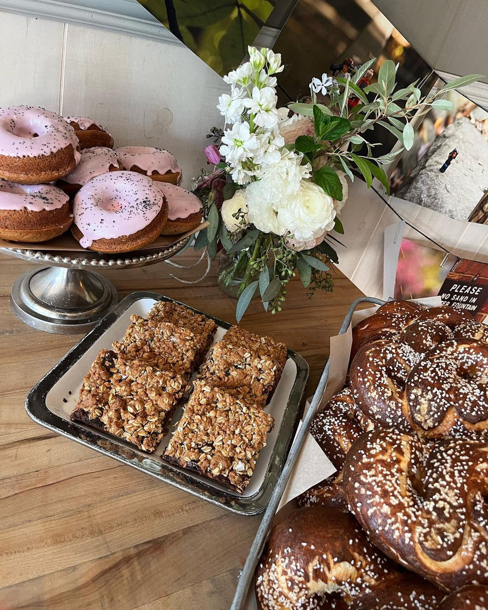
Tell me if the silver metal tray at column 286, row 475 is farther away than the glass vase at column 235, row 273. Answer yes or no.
No

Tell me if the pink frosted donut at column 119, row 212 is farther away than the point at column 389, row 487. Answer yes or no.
Yes

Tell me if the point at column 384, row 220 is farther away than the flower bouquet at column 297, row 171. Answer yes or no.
Yes

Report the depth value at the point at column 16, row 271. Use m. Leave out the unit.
0.697

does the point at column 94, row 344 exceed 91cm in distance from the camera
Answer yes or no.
No

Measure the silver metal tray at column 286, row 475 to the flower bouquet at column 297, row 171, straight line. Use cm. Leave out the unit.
27.4

